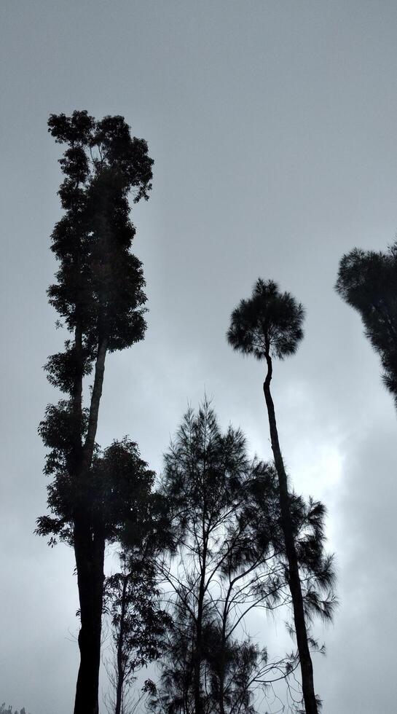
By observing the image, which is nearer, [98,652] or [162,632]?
[98,652]

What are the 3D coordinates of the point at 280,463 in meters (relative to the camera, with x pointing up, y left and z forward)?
(-3.03, -2.35, 13.62)

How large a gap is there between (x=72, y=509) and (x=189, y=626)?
5.24 metres

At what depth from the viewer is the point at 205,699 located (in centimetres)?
1354

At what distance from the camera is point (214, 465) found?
14.8 meters

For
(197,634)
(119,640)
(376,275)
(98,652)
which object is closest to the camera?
(98,652)

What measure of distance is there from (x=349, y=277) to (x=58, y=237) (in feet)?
38.9

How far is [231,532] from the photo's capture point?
14.1m

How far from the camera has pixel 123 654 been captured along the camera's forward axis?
1572 cm

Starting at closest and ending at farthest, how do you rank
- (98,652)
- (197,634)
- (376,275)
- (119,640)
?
(98,652) → (197,634) → (119,640) → (376,275)

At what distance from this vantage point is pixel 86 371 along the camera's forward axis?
16.8 metres

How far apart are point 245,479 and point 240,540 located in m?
1.81

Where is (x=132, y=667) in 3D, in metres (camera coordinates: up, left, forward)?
(-10.06, 2.15, 15.43)

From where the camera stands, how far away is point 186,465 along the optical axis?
49.2ft

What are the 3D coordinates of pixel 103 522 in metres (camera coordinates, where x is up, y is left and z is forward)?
(-4.24, 2.42, 12.20)

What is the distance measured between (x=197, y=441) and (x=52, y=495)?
4.87 meters

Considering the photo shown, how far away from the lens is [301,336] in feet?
56.8

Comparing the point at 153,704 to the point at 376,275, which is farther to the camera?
the point at 376,275

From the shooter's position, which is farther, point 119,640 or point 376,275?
point 376,275

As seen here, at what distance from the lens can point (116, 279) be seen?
53.5 ft

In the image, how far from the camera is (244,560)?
547 inches

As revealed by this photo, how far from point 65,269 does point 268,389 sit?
8150 millimetres

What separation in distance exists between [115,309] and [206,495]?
6951mm
